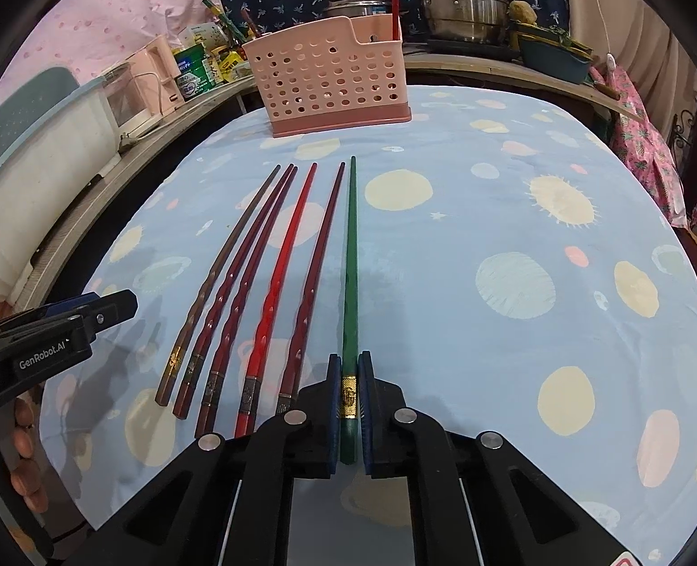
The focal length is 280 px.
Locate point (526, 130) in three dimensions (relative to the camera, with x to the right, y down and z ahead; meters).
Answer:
(0.213, -0.188, 0.248)

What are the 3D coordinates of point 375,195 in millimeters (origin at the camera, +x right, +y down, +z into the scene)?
(20, -66, 202)

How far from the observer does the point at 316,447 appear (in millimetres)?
66

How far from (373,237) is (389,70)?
22.3cm

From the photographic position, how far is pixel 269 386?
12.7 cm

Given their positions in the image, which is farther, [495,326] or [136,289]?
[136,289]

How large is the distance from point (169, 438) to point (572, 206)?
321 mm

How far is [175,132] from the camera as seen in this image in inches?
14.06

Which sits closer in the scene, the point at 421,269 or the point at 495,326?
the point at 495,326

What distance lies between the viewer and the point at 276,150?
0.297 meters

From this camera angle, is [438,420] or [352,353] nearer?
[438,420]

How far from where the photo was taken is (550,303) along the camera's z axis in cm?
12.3

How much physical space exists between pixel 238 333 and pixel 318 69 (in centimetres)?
29.1

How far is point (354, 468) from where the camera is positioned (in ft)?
0.322

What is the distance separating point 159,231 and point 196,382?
7.94 inches

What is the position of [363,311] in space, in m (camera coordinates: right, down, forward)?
(0.008, 0.015, 0.144)

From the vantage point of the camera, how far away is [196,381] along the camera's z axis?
0.135 meters

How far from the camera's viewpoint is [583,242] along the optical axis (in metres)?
0.140

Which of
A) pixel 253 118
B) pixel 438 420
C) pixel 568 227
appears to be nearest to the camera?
pixel 438 420

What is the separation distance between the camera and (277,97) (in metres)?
0.284

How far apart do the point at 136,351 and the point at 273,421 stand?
0.162 meters

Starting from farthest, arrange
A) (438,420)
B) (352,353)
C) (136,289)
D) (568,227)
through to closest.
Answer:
(136,289) → (568,227) → (352,353) → (438,420)

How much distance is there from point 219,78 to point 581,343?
1.161 metres
